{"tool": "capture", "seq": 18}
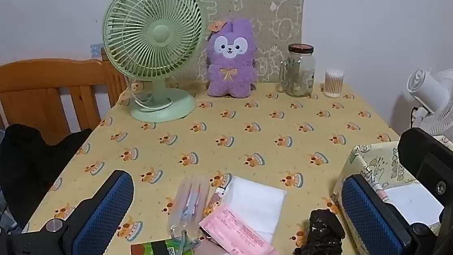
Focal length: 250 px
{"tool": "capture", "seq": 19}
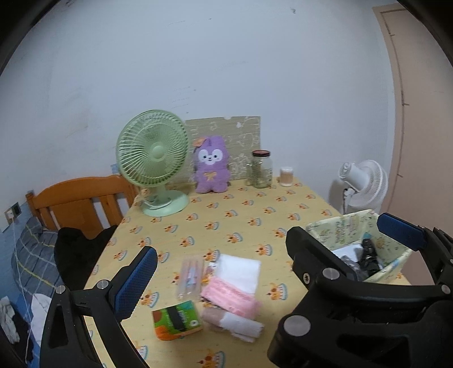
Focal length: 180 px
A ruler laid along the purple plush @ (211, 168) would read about 221mm.
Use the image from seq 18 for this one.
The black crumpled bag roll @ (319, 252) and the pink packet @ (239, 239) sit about 92mm from each other.
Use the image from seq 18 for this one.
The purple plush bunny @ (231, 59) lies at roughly 663mm from the camera.
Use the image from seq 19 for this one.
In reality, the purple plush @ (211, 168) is 129mm wide.
